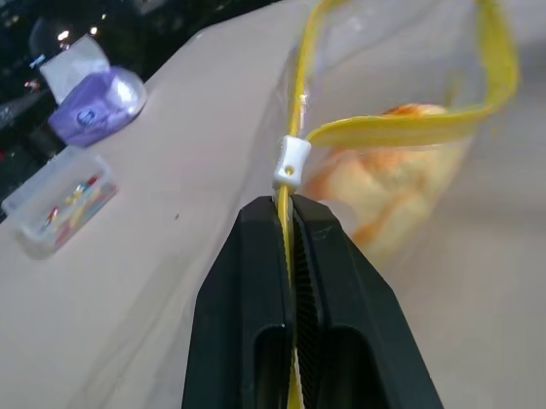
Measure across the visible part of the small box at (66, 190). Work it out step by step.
Real span ≈ 12.5 cm
Opposite edges: (22, 232), (101, 158)
Span in pixels = sqrt((101 - 22)^2 + (232 - 158)^2) = 108 px
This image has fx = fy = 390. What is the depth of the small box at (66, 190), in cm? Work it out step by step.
Distance = focal length * real span / span in pixels = 390 * 12.5 / 108 = 45.1 cm
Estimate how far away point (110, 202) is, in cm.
39.2
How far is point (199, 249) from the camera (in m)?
0.263
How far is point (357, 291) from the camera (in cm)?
6.5
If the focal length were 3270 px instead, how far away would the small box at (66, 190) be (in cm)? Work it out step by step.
Distance = focal length * real span / span in pixels = 3270 * 12.5 / 108 = 378.5 cm
